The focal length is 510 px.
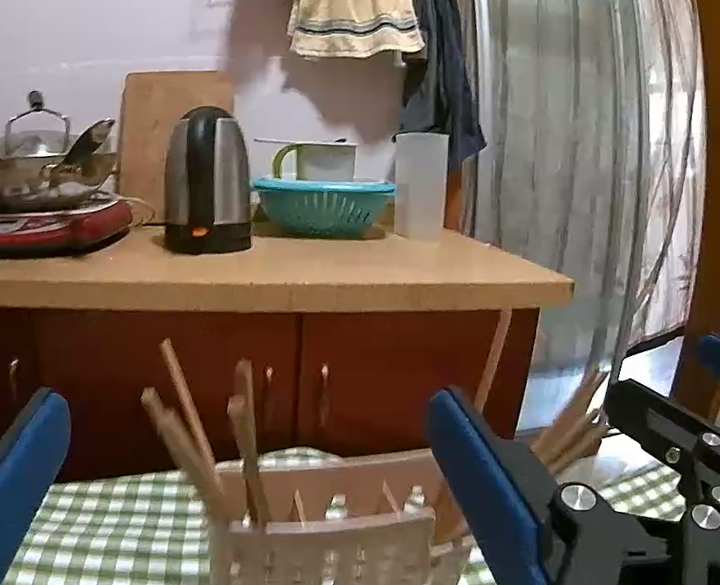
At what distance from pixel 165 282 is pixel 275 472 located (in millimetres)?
353

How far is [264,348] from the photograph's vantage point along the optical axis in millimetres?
653

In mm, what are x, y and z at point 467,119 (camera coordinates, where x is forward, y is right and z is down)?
(1144, 270, -403)

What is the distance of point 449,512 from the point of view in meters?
0.34

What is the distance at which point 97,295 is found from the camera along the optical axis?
56.9 centimetres

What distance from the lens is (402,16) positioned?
1.01 meters

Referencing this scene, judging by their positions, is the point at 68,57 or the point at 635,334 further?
the point at 635,334

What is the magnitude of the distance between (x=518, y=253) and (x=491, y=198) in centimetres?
21.4

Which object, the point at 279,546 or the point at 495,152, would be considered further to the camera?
the point at 495,152

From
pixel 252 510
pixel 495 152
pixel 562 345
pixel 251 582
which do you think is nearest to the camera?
pixel 252 510

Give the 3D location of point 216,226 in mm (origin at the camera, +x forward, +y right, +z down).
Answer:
(747, -219, -102)

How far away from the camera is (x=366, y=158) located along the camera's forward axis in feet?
3.89

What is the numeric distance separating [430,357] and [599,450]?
1.39 meters

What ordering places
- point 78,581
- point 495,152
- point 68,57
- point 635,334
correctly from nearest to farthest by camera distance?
point 78,581 → point 68,57 → point 495,152 → point 635,334

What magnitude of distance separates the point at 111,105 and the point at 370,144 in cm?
62.3

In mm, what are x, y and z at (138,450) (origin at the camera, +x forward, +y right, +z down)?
(651, -308, 234)

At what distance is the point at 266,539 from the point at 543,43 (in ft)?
5.63

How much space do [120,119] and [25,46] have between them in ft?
1.07

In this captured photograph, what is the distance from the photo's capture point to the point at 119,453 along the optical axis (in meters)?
0.65

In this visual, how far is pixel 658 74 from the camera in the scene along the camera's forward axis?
64.69 inches

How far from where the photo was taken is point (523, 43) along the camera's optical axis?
148.2cm

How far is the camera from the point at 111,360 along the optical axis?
60.8 centimetres

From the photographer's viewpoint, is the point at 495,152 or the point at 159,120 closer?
the point at 159,120
